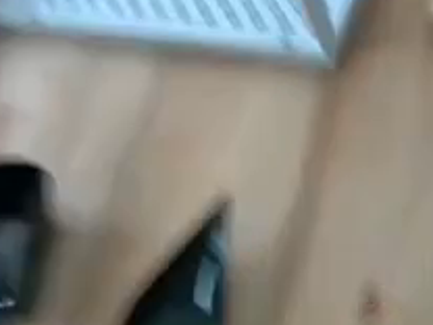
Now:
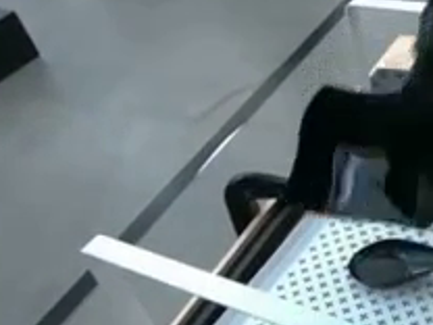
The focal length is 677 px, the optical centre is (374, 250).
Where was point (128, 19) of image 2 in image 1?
out of view
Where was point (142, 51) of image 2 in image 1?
out of view
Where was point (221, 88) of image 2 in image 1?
out of view
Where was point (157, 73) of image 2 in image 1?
out of view
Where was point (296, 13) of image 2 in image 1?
out of view
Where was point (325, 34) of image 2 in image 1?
out of view
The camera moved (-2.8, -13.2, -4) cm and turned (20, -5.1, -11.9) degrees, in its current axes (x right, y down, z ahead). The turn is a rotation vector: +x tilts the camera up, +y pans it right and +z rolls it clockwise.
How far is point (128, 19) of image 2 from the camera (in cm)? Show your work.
Same point in image 1: out of view, so can't triangulate
Depth by eye ≈ 315.0 cm
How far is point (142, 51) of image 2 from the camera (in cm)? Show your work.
Same point in image 1: out of view, so can't triangulate
Depth by eye ≈ 290.6 cm
